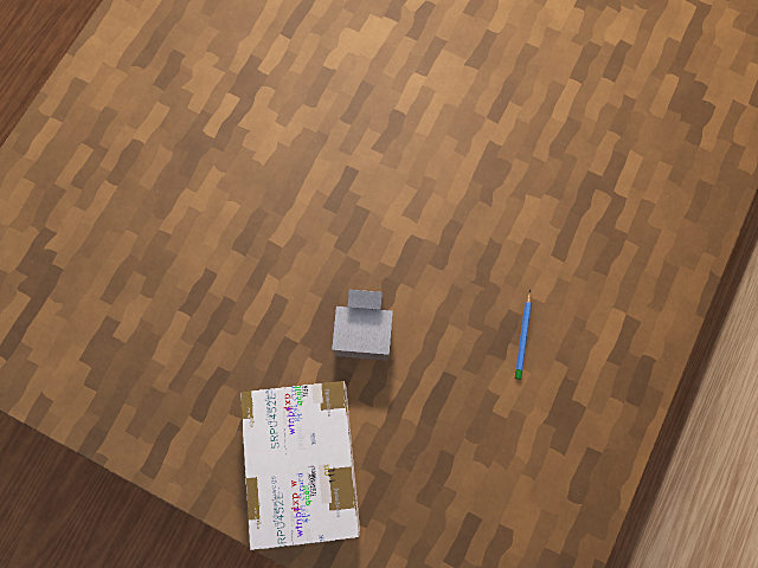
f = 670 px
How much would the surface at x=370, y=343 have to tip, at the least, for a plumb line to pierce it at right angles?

Approximately 0 degrees

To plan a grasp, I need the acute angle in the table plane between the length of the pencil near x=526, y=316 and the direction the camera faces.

Approximately 8 degrees

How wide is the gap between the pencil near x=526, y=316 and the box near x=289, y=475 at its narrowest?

Approximately 249mm

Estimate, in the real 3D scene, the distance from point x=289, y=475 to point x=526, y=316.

Approximately 414mm

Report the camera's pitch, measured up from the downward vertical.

Approximately 13 degrees

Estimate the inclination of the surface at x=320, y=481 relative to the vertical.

Approximately 90 degrees

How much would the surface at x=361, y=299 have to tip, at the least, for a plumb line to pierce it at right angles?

Approximately 11 degrees

